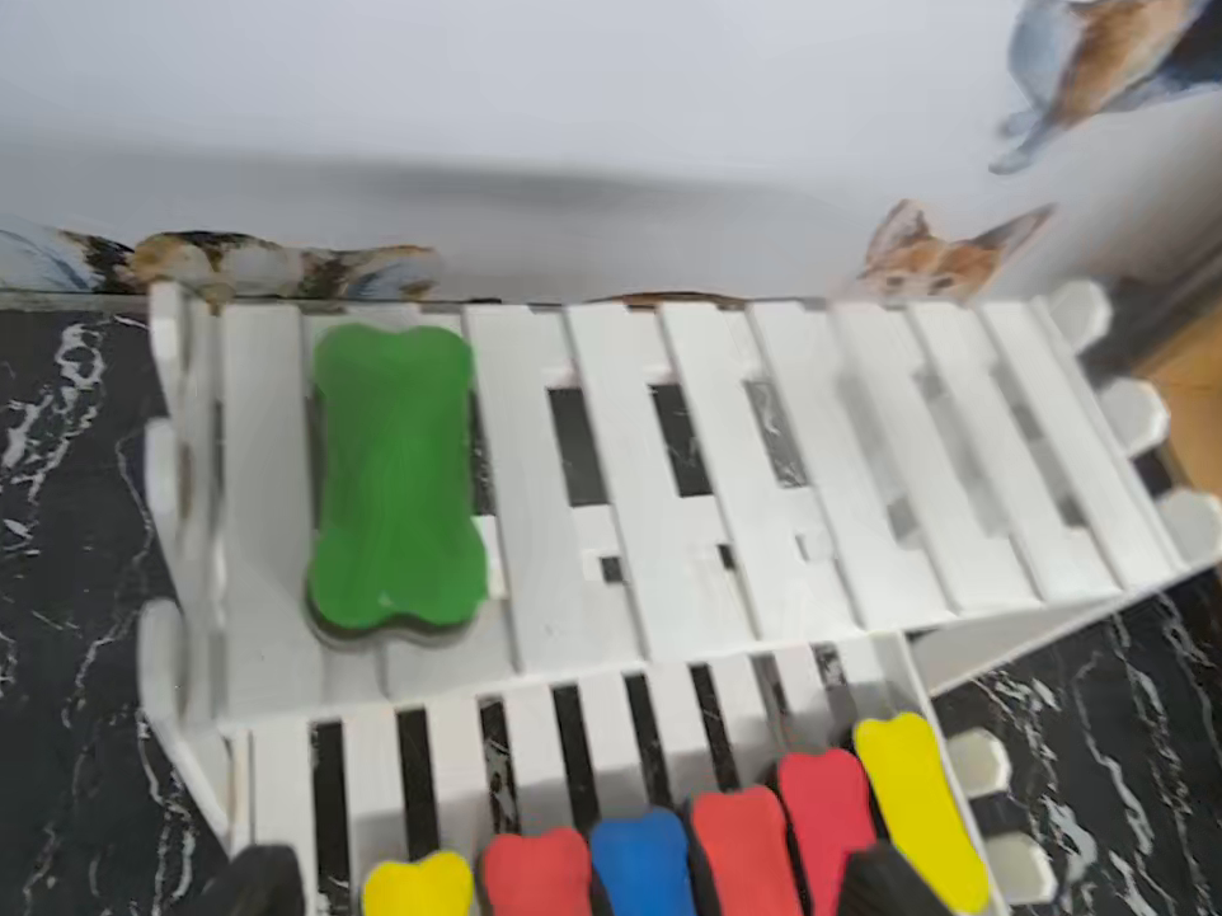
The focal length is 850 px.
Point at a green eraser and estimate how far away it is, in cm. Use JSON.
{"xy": [394, 567], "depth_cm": 17.7}
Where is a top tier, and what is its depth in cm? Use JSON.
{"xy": [758, 477], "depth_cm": 23.7}
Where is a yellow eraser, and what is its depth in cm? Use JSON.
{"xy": [419, 895], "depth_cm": 27.7}
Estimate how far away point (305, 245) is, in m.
0.549
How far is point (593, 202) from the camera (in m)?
0.560
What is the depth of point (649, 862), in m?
0.295
